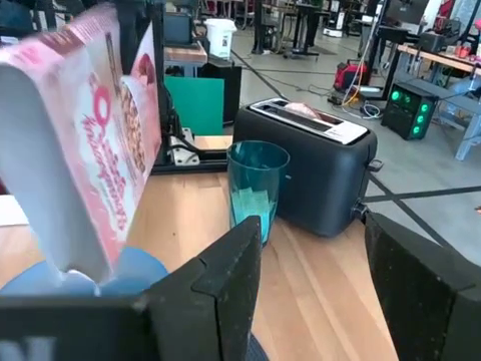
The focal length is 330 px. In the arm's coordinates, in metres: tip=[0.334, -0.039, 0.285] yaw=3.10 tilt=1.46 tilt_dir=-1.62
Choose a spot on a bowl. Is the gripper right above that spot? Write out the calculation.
Bowl: pixel (18, 279)
Spot straight below the gripper: below the picture
Error right in the picture ≈ -0.263 m
Error up in the picture ≈ 0.166 m
Picture right, in the arm's axes = (cos(yaw), sin(yaw)) = (cos(3.10), sin(3.10)) = (-0.999, 0.042)
Picture up, in the arm's axes = (-sin(yaw), cos(yaw)) = (-0.042, -0.999)
Move = error right × picture right + error up × picture up = -0.263 × (-0.999, 0.042) + 0.166 × (-0.042, -0.999) = (0.256, -0.177) m
New position = tip + move = (0.334, -0.039) + (0.256, -0.177) = (0.590, -0.216) m
Distance to move = √(0.256² + (-0.177)²) = 0.311 m
Lined up (within 0.02 m)? 0.311 ≥ 0.02, so no
